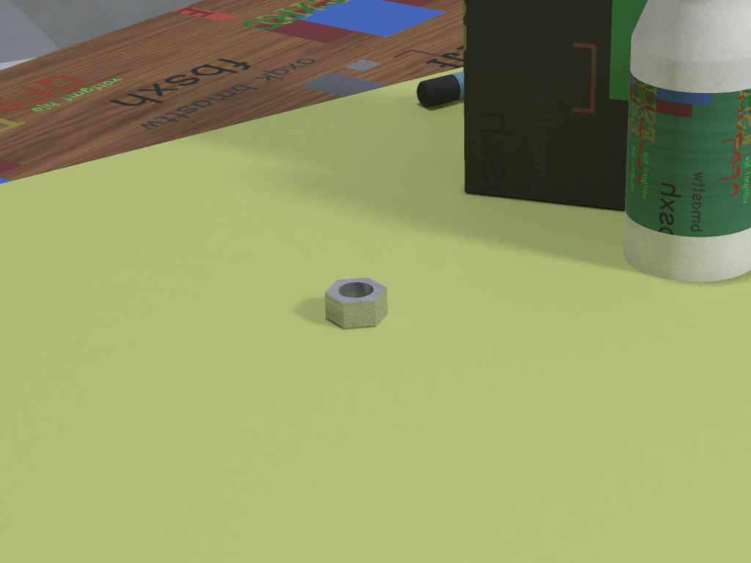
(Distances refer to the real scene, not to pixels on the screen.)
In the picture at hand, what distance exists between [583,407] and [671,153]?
9.4cm

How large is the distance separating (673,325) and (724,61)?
0.077 meters

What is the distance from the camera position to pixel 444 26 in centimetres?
75.2

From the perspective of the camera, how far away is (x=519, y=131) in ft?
1.811

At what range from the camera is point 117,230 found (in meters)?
0.550

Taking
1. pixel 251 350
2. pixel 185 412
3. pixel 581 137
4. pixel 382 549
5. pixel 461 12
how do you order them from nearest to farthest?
pixel 382 549 < pixel 185 412 < pixel 251 350 < pixel 581 137 < pixel 461 12

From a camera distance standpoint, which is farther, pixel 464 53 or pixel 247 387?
pixel 464 53

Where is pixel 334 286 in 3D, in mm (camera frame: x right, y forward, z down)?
(-12, 486, 1)

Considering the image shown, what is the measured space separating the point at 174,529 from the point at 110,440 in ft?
0.153

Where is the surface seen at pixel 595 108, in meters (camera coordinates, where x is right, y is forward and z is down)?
(0.072, 0.539, -0.057)

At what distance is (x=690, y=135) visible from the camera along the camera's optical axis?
0.481 metres

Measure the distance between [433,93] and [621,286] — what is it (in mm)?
172

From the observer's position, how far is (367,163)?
0.598 metres

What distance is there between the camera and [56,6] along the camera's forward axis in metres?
3.171

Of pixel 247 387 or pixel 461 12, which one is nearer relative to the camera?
pixel 247 387

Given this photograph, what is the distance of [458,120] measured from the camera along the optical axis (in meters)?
0.636

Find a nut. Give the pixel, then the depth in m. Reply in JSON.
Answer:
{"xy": [356, 303], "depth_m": 0.476}

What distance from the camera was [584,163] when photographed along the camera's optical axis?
1.799ft
